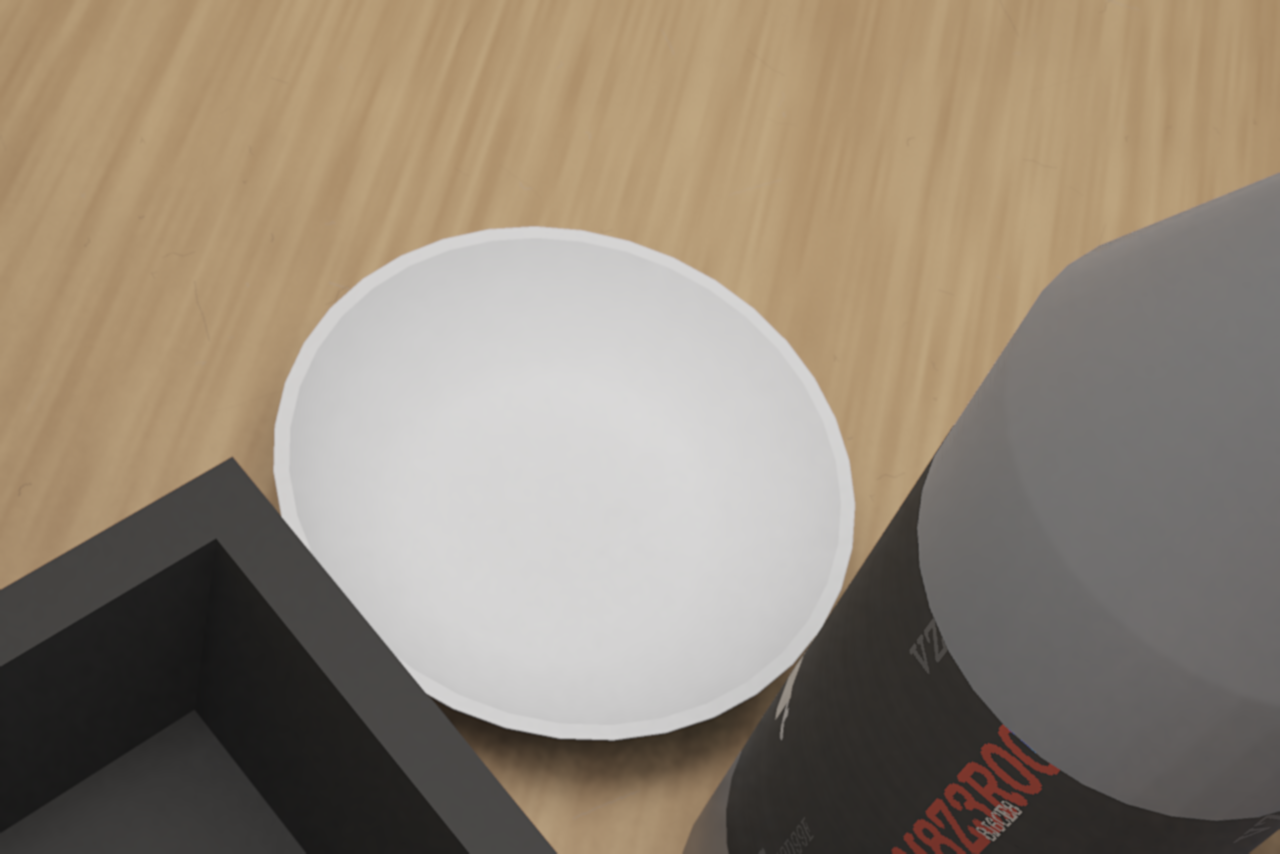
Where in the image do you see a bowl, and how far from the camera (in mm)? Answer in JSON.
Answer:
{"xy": [567, 481], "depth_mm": 482}

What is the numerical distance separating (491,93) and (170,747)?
7.51 inches

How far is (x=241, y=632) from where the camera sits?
39.0 centimetres

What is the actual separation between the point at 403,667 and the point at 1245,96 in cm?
33.5

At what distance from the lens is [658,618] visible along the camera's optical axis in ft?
1.54

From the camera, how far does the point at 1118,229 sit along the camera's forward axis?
563 mm

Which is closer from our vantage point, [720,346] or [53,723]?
[53,723]

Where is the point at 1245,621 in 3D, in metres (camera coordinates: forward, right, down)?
(0.267, 0.074, 0.024)

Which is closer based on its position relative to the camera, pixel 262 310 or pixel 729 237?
pixel 262 310

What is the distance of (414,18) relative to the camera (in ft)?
1.80

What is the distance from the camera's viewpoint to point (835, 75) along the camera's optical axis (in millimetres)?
569

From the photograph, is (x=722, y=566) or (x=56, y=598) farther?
(x=722, y=566)

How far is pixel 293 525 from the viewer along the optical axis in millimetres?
434

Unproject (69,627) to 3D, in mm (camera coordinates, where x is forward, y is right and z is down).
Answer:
(362, -95, 33)

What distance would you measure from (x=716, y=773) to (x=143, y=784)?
0.12 m

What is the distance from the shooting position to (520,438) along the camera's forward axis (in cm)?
48.5

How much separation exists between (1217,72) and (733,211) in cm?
15.7

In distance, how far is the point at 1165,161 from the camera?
58.0 centimetres
